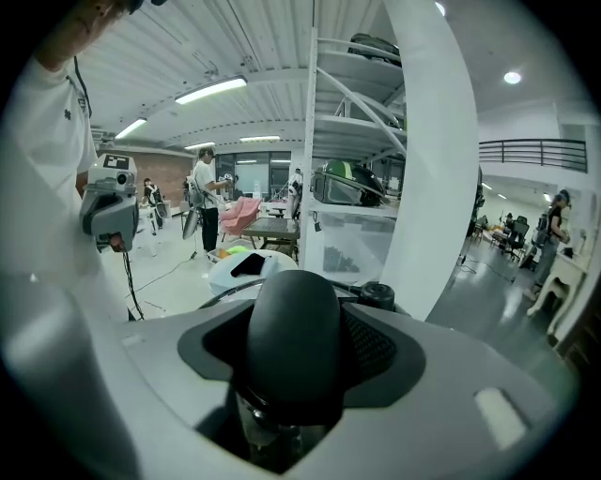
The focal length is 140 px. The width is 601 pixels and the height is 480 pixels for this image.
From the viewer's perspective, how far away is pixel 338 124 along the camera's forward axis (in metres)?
0.577

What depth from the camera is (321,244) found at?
33.68 inches

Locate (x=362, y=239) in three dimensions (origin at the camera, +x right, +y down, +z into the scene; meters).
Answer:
(0.357, 0.021, 0.769)

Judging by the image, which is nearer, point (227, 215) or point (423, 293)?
point (423, 293)

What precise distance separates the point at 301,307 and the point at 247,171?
624.8 cm

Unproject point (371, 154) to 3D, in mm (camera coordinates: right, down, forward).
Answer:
(615, -706, 1053)

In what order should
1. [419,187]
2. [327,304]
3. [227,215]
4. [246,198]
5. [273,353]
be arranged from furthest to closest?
[246,198], [227,215], [419,187], [327,304], [273,353]

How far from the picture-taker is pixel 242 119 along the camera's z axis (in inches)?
122.44

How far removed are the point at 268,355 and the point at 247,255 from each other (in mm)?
822

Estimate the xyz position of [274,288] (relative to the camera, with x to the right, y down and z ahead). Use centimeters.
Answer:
(-2.0, 4.1, 10.5)

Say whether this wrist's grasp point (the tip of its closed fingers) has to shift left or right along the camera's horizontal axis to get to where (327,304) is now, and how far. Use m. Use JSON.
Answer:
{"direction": "right", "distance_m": 0.027}

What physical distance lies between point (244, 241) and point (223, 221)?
0.603 meters

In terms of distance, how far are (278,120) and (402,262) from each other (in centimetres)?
443.8

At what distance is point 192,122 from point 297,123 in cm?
301.7

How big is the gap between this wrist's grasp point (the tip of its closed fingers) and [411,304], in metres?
0.621

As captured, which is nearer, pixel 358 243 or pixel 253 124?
pixel 358 243

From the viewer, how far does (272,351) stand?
2.73 inches

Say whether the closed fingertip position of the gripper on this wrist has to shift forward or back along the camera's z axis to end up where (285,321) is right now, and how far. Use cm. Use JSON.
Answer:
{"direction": "back", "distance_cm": 2.3}

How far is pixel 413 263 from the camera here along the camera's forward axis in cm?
48.1

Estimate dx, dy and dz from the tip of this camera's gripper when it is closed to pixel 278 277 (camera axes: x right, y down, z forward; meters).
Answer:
(-0.011, -0.019, 0.005)

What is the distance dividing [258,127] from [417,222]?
4800 millimetres

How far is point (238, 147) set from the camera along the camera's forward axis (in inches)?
192.62

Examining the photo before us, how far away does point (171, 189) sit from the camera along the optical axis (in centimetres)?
442.5

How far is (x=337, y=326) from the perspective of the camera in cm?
8.7

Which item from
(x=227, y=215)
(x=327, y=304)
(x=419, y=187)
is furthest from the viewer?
(x=227, y=215)

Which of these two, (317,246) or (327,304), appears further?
(317,246)

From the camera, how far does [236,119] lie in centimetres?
305.0
